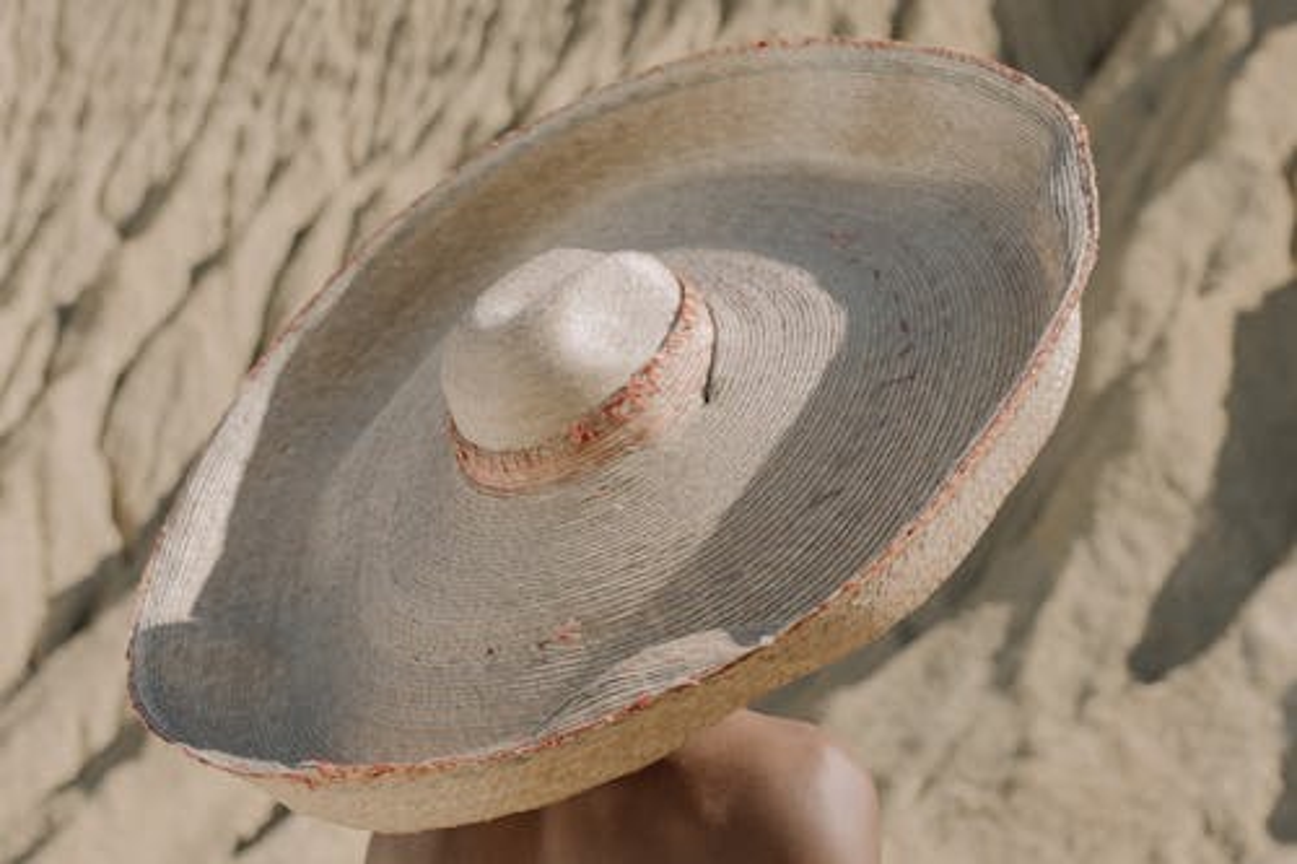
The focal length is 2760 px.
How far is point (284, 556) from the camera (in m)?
1.909
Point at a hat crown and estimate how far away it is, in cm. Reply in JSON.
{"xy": [553, 343], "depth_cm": 166.8}
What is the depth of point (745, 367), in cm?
174.3
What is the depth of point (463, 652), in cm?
171.0
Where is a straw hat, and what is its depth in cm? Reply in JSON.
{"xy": [621, 432], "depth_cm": 168.6}
